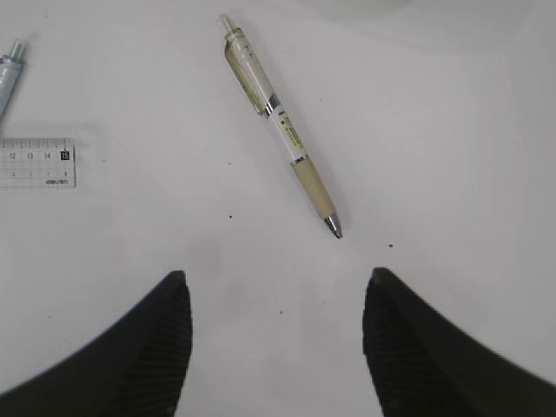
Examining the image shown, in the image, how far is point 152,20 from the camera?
0.255 metres

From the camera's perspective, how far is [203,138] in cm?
26.1

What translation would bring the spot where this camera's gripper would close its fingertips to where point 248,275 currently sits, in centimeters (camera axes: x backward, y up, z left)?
(-14.7, -2.7, 1.9)

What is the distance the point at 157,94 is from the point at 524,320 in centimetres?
26.9

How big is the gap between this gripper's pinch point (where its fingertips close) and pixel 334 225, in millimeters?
141

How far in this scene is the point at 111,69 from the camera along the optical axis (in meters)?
0.257

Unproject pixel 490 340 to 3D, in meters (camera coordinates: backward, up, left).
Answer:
(-0.273, -0.094, -0.134)

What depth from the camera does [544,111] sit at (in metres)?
0.262

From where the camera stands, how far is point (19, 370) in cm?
27.2

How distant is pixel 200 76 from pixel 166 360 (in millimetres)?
197

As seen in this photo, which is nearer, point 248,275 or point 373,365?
point 373,365

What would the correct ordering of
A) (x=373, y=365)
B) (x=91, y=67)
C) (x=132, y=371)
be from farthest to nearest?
1. (x=91, y=67)
2. (x=373, y=365)
3. (x=132, y=371)

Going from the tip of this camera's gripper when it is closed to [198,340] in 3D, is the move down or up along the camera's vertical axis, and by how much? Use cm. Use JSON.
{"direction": "down", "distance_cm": 6.9}

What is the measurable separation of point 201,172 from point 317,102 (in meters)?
0.083

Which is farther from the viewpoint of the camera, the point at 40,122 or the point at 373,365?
the point at 40,122

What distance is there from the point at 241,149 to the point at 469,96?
14.3 centimetres

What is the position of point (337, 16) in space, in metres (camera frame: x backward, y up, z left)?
(-0.256, 0.105, -0.034)

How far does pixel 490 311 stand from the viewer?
272 mm

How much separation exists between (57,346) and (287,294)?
0.149m

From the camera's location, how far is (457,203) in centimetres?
26.6

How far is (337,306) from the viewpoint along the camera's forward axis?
10.66 inches

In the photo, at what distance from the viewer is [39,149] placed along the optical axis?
254mm

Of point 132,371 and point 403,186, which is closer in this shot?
point 132,371

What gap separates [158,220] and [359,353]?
0.499 feet

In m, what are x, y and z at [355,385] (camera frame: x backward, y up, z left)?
(-0.275, -0.123, -0.048)

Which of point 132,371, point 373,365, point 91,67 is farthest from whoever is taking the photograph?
point 91,67

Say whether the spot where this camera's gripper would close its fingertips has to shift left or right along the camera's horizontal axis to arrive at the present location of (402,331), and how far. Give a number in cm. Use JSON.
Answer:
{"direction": "right", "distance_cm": 2.7}
